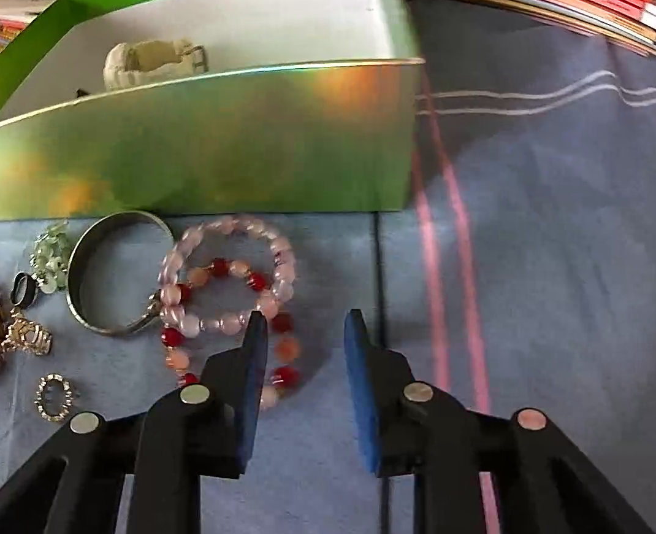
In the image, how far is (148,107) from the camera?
0.347 ft

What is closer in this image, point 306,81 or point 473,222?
point 306,81

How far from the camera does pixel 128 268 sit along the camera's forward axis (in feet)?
0.506

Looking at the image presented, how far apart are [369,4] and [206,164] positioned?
0.677ft

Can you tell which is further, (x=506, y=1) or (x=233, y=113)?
(x=506, y=1)

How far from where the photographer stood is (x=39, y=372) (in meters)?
0.131

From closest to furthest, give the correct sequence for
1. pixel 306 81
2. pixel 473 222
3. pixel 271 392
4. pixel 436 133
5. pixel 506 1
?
1. pixel 306 81
2. pixel 271 392
3. pixel 473 222
4. pixel 436 133
5. pixel 506 1

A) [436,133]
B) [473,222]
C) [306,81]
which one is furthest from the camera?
[436,133]

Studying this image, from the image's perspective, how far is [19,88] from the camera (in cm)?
19.3

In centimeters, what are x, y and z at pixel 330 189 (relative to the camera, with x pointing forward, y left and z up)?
(14.4, -0.1, 3.0)

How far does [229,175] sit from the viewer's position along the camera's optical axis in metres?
0.137

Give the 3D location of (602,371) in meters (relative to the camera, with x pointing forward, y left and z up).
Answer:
(0.116, -0.108, -0.044)

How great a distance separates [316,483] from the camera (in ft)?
0.362

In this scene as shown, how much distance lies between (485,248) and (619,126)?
0.132m

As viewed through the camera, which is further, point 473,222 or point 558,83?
point 558,83

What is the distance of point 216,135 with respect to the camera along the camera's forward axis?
0.119 meters

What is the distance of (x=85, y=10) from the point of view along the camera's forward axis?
0.735 feet

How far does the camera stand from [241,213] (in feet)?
0.524

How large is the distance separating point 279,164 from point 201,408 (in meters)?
0.090

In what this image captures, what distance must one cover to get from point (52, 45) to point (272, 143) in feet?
0.903

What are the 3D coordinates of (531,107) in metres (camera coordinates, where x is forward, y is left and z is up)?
(0.179, -0.117, 0.087)

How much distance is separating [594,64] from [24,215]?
1.242 ft

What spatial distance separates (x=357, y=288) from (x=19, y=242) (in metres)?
0.193
